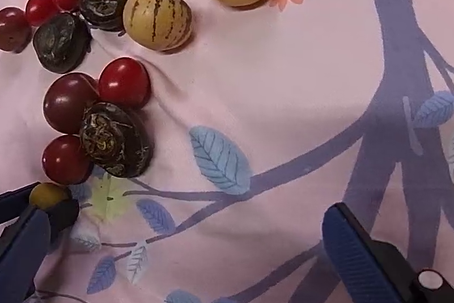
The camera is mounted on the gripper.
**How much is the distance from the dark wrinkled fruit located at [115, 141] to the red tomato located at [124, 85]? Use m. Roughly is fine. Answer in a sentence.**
As the crow flies, the dark wrinkled fruit located at [115, 141] to the red tomato located at [124, 85] is 0.04 m.

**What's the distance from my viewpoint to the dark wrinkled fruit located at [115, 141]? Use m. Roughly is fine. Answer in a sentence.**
The estimated depth of the dark wrinkled fruit located at [115, 141] from the camera is 0.18 m.

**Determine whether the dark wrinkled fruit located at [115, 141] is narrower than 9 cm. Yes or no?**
yes

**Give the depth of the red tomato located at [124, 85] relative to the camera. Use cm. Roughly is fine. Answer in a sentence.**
The red tomato located at [124, 85] sits 20 cm from the camera.

